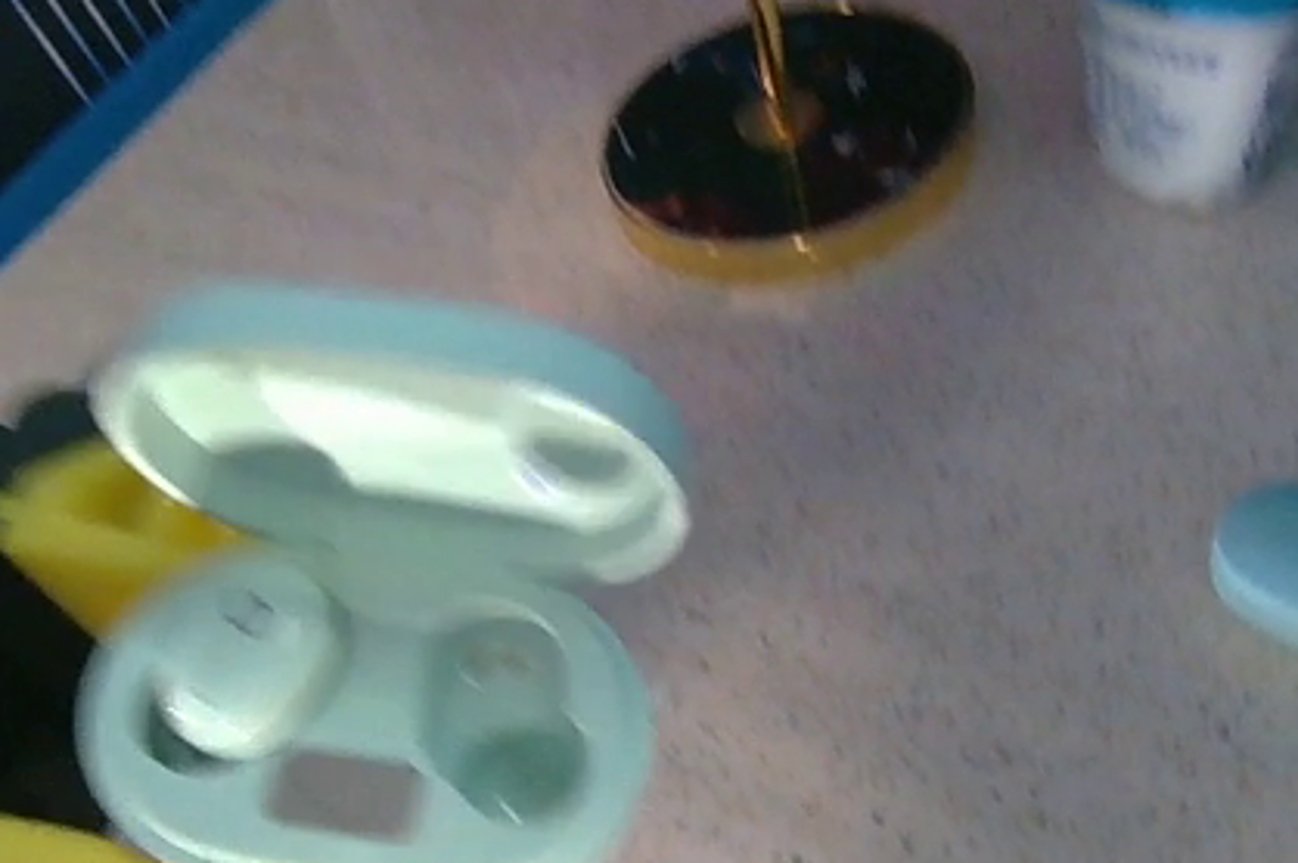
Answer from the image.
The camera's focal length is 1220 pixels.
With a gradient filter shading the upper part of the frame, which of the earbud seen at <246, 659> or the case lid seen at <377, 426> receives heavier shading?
the case lid

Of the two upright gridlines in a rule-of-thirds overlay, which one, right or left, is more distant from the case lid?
right

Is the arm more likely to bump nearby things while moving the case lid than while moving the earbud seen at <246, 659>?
yes

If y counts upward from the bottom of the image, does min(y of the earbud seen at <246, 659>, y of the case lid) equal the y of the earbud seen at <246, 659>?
yes

